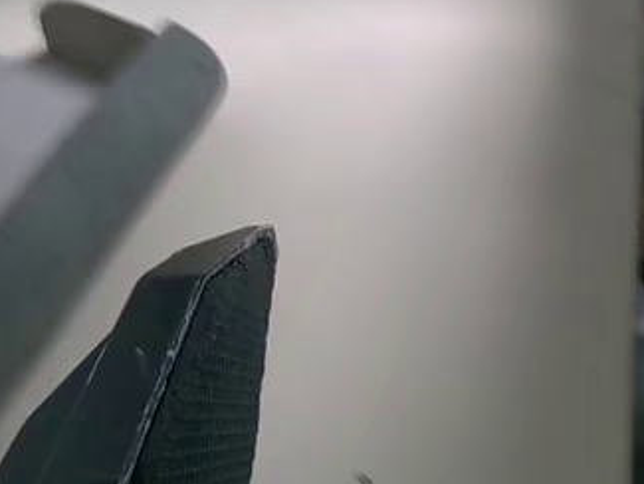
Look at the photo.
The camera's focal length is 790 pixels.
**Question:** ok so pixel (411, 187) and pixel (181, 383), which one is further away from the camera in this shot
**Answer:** Pixel (411, 187).

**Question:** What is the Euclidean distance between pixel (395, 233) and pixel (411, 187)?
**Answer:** 1.9 cm.

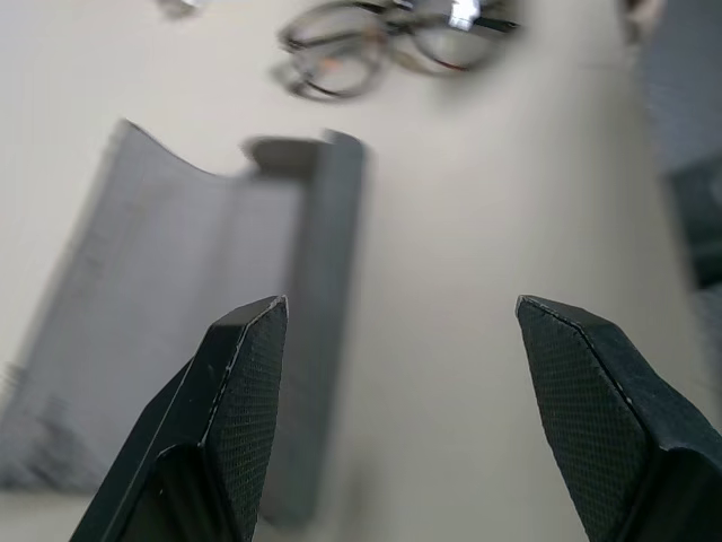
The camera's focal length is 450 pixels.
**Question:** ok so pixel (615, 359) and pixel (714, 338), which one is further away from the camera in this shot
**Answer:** Pixel (714, 338).

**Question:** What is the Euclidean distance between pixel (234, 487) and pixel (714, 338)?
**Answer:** 17.3 cm.

